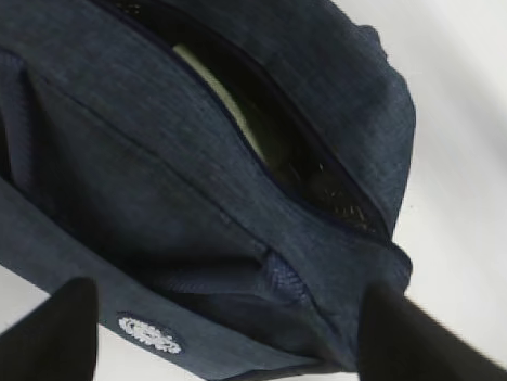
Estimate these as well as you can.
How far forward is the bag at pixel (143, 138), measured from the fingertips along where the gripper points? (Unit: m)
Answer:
0.063 metres.
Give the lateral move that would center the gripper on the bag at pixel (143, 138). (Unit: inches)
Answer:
1.1 inches left.
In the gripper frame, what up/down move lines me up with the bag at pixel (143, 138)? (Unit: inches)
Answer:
0.9 inches up.
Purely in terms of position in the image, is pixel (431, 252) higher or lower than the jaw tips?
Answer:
Higher.
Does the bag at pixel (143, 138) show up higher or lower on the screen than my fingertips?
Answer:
Higher.
